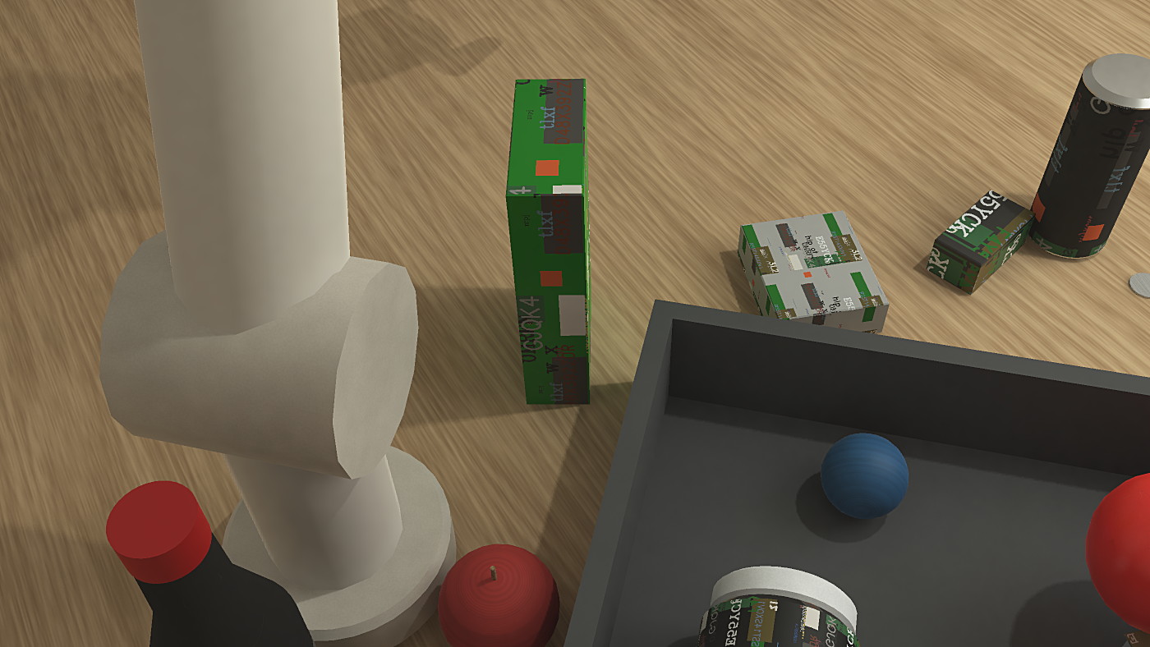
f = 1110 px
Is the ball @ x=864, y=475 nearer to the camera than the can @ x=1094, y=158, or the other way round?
the ball
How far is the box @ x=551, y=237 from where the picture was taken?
around 57.7 cm
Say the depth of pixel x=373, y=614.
around 55.9 cm
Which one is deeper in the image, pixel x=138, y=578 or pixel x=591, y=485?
pixel x=591, y=485
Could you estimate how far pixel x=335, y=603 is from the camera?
around 56.4 cm
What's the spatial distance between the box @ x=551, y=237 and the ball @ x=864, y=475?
around 20.9 cm
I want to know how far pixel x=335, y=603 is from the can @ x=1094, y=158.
around 52.1 cm
